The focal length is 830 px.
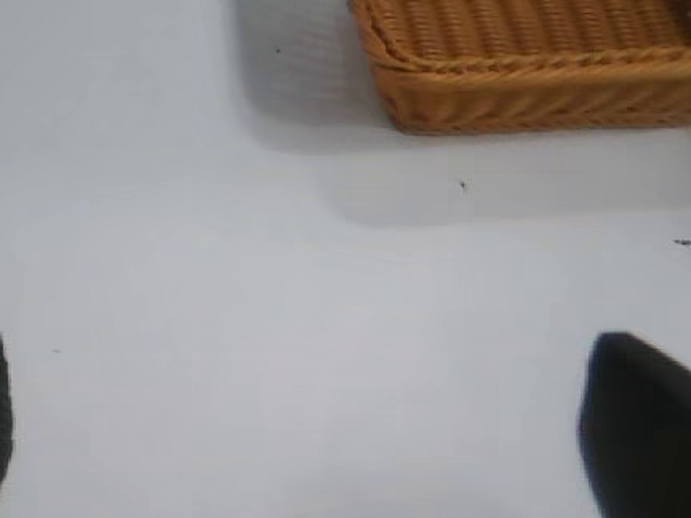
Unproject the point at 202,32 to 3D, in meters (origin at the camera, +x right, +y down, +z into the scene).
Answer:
(-0.081, -0.129, 0.461)

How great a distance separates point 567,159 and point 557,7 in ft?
0.37

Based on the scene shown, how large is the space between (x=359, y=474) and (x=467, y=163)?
172 millimetres

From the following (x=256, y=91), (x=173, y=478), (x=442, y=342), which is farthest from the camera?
(x=256, y=91)

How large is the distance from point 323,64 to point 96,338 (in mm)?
201

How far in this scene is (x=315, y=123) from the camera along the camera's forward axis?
0.43 m

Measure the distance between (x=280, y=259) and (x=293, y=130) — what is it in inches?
3.20

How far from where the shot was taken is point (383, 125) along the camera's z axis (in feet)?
1.43

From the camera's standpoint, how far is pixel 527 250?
403 millimetres

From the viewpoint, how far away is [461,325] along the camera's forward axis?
0.38 metres

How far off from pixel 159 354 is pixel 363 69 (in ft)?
0.66

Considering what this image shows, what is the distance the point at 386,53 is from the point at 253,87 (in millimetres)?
104

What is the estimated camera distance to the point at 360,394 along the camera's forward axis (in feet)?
1.16

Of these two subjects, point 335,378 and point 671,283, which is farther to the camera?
point 671,283

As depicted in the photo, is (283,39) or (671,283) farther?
(283,39)

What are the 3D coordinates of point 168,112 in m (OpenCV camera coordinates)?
(-0.092, -0.077, 0.425)

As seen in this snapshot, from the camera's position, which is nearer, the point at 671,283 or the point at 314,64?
the point at 671,283

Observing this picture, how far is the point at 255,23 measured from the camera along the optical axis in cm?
47.1

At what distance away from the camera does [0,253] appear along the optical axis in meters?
0.37

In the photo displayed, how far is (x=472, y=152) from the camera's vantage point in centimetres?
43.0

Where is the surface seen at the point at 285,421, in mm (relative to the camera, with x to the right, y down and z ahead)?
(-25, 66, 343)

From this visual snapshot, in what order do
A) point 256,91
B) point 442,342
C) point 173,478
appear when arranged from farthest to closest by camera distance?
point 256,91 → point 442,342 → point 173,478

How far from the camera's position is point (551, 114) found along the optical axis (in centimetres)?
41.9
